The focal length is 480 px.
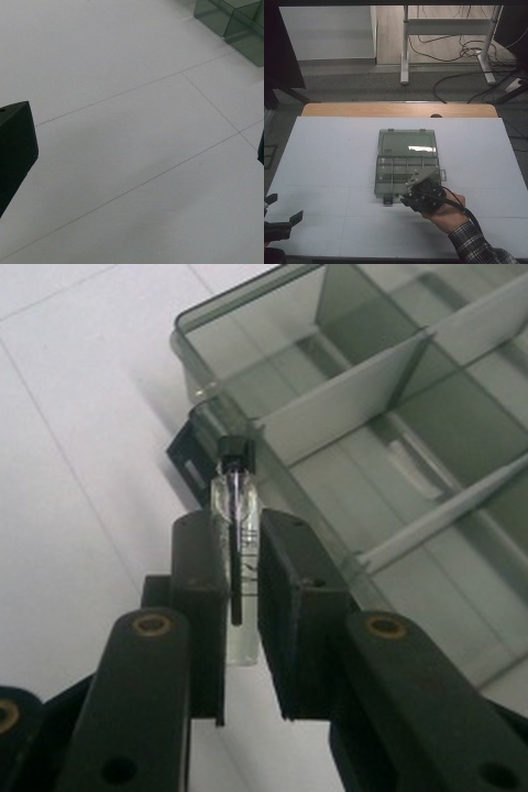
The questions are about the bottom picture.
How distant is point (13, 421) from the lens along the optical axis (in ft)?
0.60

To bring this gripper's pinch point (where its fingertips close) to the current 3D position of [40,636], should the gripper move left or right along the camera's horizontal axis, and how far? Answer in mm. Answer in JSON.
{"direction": "left", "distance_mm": 68}

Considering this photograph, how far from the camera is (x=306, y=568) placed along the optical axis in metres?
0.08

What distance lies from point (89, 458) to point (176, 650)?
13.6 cm

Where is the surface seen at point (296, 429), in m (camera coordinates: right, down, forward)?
(0.010, -0.031, 0.156)

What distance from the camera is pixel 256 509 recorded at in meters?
0.10

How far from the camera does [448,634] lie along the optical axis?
0.16m

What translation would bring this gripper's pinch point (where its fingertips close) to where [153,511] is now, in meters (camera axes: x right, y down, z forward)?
(-0.033, -0.013, 0.060)

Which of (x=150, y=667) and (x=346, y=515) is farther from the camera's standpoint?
(x=346, y=515)

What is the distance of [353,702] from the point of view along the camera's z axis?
6.8 cm

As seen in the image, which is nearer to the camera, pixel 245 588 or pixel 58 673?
pixel 245 588

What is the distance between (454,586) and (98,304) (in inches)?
7.32

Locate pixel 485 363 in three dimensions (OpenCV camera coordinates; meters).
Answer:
(0.086, -0.065, 0.202)

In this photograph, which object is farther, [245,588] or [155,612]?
[245,588]

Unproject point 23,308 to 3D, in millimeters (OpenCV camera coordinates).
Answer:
(-110, -100, 204)

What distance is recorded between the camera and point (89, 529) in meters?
0.17

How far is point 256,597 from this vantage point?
0.303 ft

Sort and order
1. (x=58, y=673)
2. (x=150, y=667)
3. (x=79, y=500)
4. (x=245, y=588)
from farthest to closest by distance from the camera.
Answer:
(x=79, y=500), (x=58, y=673), (x=245, y=588), (x=150, y=667)

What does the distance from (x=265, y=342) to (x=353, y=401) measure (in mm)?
49

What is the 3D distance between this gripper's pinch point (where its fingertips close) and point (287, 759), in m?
0.07

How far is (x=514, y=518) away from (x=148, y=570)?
12.1cm

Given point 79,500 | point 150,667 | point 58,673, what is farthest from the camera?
point 79,500

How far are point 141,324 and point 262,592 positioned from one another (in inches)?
6.33

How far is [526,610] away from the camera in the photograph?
16.7cm

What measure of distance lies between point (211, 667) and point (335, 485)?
117 millimetres

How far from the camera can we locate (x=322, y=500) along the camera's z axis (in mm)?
177

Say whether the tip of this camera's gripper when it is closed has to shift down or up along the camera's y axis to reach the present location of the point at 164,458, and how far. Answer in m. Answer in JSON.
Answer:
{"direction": "up", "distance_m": 0.033}
